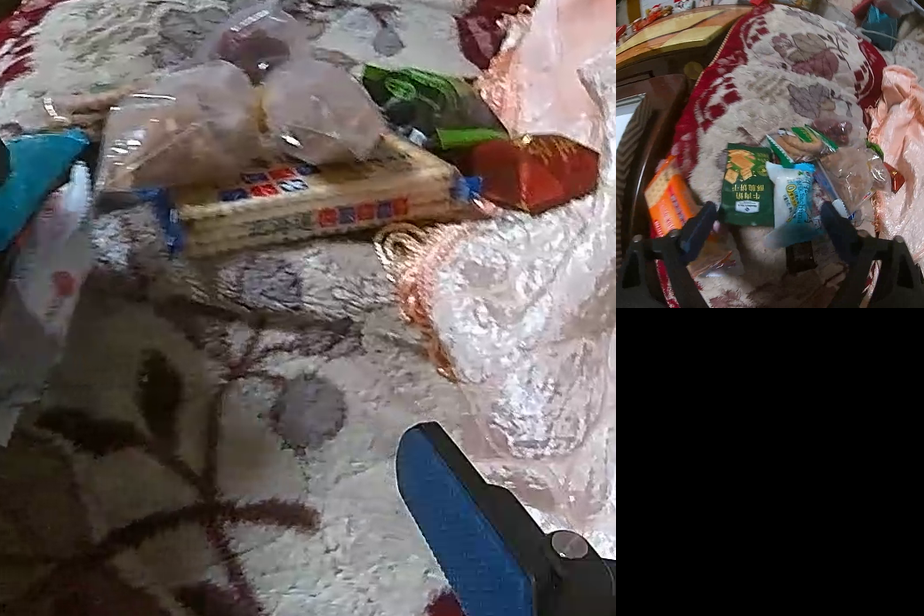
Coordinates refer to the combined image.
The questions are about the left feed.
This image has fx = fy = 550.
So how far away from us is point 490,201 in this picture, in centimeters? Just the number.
20.4
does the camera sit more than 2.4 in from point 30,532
Yes
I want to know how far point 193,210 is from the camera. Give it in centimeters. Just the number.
17.0
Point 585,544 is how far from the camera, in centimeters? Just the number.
7.6
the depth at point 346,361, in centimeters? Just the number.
18.5
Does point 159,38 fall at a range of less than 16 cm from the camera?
No
